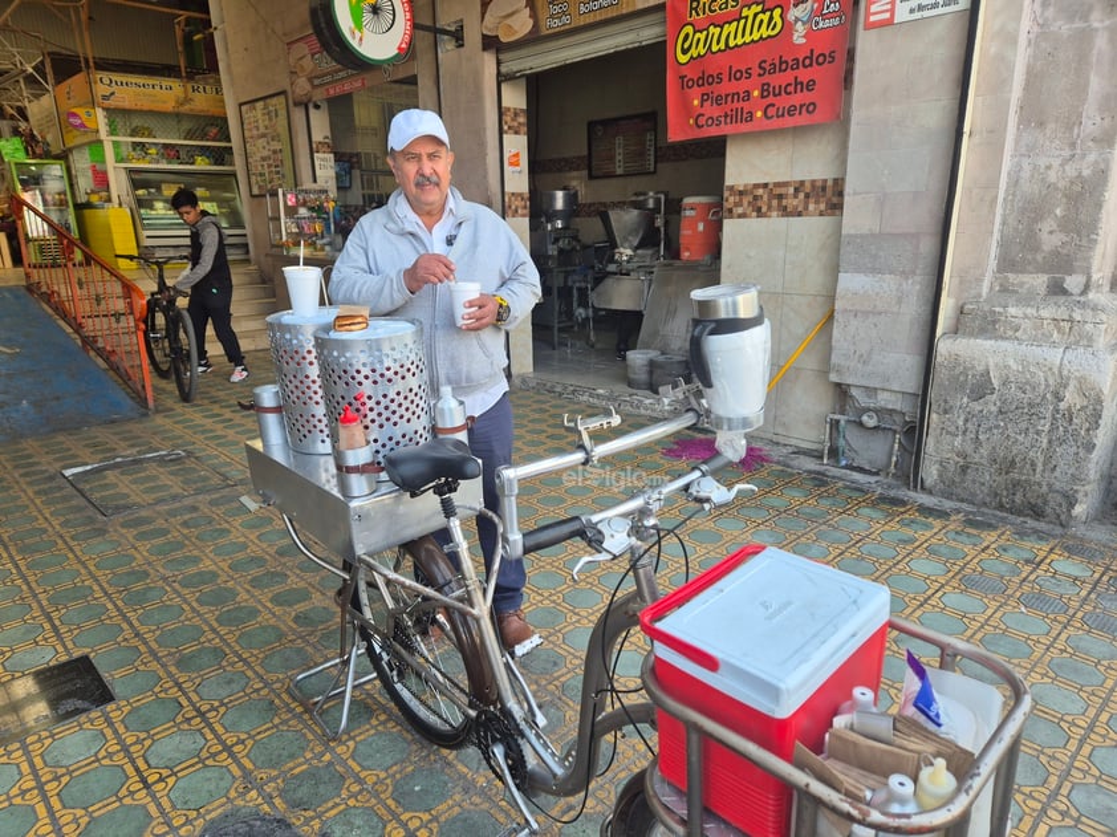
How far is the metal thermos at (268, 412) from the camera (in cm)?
205.9
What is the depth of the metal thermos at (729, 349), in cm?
133.5
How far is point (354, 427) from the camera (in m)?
1.68
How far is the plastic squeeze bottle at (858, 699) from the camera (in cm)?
106.9
